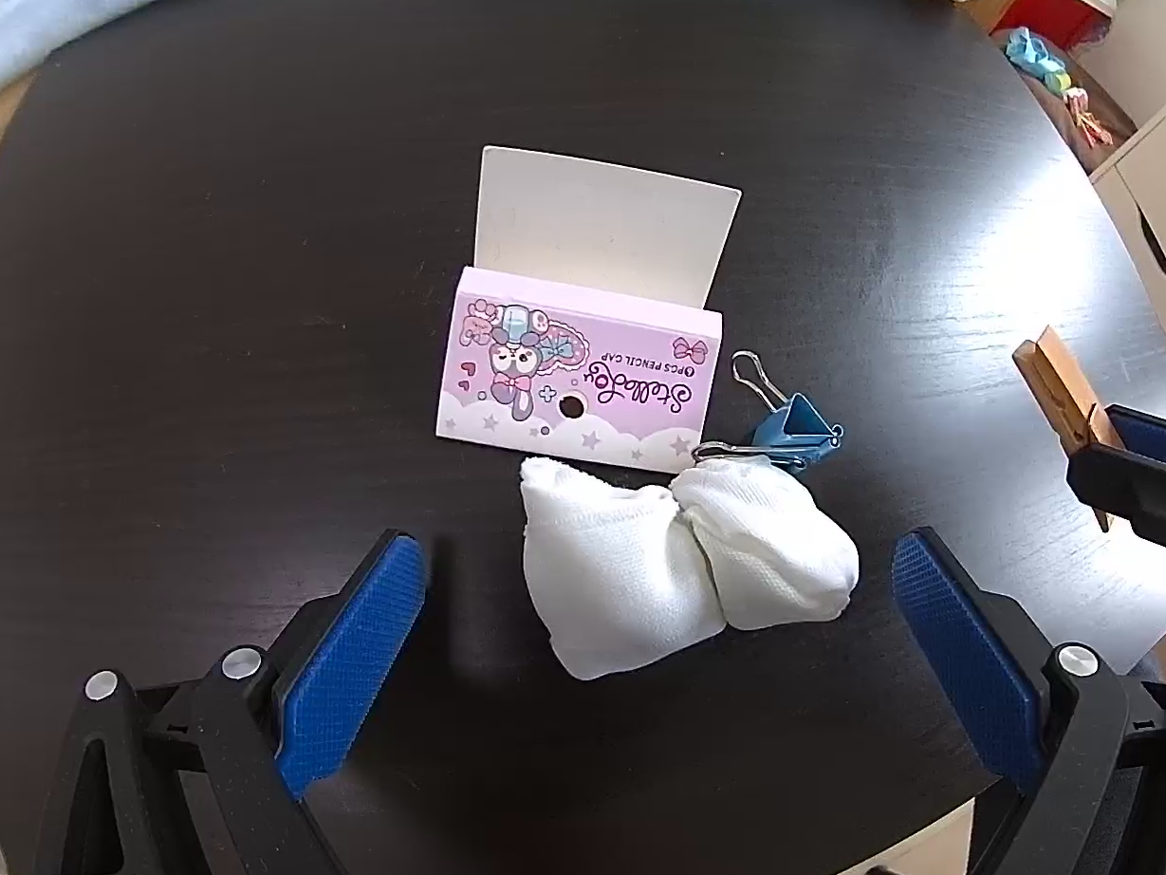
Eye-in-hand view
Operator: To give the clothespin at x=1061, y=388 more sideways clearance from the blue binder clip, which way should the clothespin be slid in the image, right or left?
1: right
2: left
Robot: 1: right
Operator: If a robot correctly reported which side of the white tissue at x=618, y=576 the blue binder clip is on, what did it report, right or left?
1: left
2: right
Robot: 2: right
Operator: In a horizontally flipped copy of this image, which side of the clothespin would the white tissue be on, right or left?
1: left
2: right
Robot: 2: right
